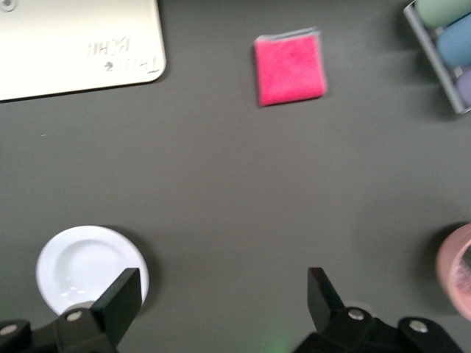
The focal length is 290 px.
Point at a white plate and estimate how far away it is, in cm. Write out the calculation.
Location: (81, 261)
Opposite edges: (36, 275), (142, 259)
Apparent size = √((142 − 36)² + (275 − 259)²) = 107 px
Physical size ≈ 22.3 cm
Distance from the camera = focal length × physical size / apparent size = 290 × 22.3 / 107 = 60.4 cm
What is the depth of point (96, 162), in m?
0.565
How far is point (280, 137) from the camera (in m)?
0.550
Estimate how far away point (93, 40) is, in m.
0.524
